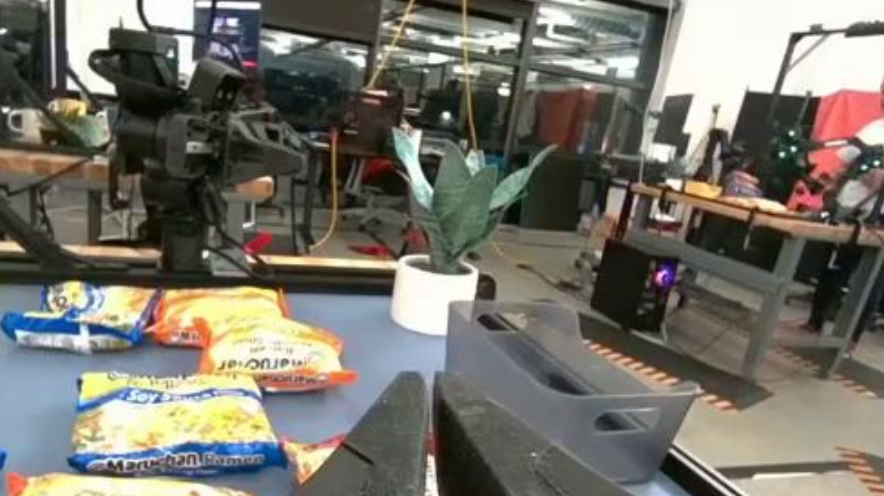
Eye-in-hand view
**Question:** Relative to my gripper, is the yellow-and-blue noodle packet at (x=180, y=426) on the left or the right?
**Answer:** Looks like left.

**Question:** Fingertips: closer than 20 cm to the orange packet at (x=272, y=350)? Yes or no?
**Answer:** No.

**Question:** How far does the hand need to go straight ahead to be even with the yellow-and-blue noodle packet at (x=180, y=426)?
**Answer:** 9.2 in.

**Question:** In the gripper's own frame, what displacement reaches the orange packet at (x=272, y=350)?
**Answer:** Go 4.0 in left, 5.8 in down and 13.2 in forward.

